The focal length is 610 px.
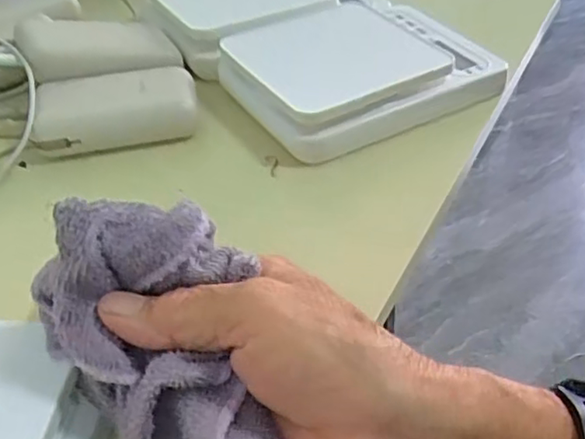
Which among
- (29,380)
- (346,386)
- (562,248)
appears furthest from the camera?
(562,248)

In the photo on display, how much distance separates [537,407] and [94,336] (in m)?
0.162

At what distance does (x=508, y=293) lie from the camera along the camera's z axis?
125.5cm

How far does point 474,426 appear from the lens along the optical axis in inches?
7.55

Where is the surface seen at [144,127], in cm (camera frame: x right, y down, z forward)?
(-9.4, -5.7, 42.8)

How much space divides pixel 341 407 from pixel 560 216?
1400 mm

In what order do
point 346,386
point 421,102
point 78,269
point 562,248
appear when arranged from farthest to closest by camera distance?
1. point 562,248
2. point 421,102
3. point 78,269
4. point 346,386

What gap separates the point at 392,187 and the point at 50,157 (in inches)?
8.92

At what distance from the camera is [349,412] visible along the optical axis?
18.9 centimetres

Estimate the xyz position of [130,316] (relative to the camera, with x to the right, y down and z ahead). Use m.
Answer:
(-0.056, 0.035, 0.222)

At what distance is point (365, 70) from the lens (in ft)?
1.673

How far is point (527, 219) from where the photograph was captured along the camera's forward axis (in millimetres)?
1441

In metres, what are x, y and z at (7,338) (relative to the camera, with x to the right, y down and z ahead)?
(-0.115, 0.050, 0.266)

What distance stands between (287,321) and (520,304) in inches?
45.02

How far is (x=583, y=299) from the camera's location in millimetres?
1219

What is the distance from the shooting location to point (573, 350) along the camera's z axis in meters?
1.099

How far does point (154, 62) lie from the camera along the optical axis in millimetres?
484

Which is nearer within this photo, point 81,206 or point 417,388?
point 417,388

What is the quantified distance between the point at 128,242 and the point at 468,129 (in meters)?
0.304

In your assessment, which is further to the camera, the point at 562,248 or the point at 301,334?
the point at 562,248

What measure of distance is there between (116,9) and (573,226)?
3.774ft

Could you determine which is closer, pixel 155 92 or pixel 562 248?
pixel 155 92

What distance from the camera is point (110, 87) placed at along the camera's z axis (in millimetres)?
442
